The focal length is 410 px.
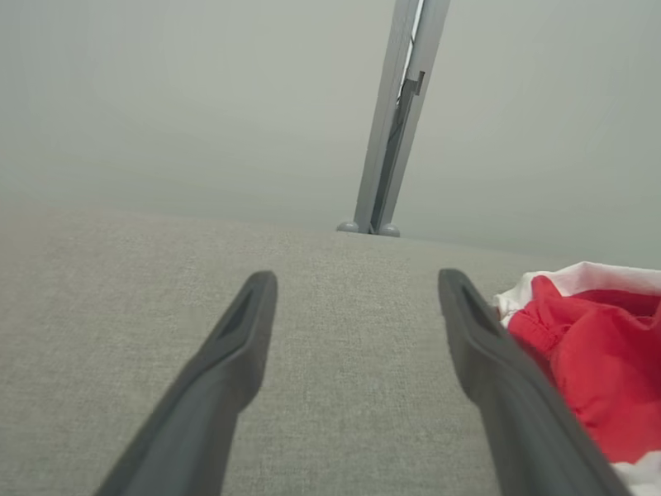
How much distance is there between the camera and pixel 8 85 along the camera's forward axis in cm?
60.1

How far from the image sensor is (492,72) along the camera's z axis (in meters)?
0.607

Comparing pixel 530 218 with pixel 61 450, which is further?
pixel 530 218

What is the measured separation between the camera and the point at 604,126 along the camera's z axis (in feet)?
2.108

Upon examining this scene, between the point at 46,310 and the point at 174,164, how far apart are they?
1.463 ft

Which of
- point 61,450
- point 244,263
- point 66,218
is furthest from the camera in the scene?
point 66,218

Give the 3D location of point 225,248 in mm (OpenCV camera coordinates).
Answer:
(-90, 0, 360)

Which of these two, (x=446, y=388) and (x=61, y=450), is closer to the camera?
(x=61, y=450)

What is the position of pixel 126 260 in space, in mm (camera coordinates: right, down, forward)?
(-156, 10, 323)

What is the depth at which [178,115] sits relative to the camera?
628mm

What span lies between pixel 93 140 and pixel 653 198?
3.184 feet

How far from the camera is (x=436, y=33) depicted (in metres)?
0.582

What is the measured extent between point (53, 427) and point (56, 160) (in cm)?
59.3

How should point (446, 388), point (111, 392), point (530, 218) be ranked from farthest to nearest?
1. point (530, 218)
2. point (446, 388)
3. point (111, 392)

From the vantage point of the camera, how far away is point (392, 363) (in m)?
0.255

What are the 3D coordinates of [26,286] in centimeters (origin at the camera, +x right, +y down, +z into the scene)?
(-20.2, 2.6, 28.2)

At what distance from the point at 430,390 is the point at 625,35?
2.145 feet

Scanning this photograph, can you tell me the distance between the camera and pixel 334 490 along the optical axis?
0.183 metres

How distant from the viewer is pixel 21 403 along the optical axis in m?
0.204

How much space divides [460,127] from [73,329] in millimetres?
595

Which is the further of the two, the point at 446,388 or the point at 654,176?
the point at 654,176

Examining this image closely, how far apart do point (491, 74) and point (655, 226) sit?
46.8 centimetres

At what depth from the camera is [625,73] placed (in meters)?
0.600
